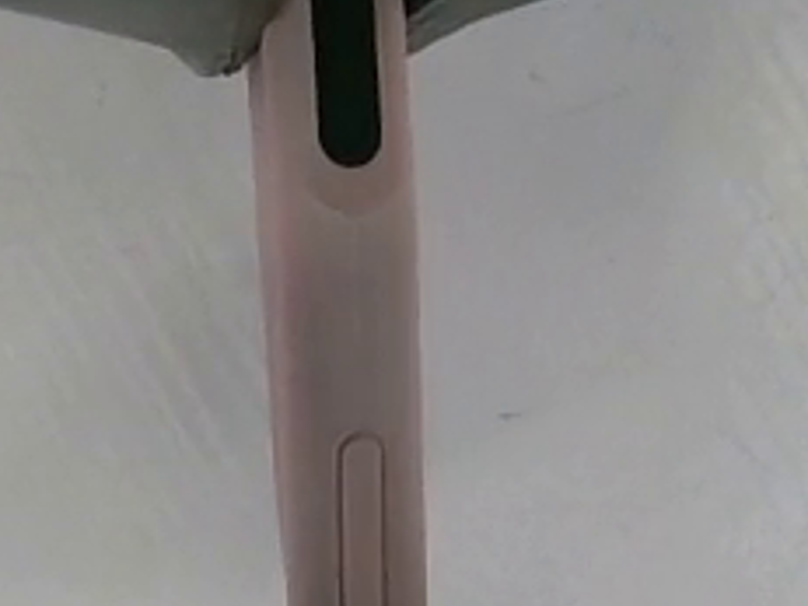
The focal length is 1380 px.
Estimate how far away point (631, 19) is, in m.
0.206
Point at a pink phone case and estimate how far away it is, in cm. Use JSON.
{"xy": [358, 453], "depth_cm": 11.2}
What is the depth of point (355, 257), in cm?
10.9
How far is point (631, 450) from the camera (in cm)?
22.7
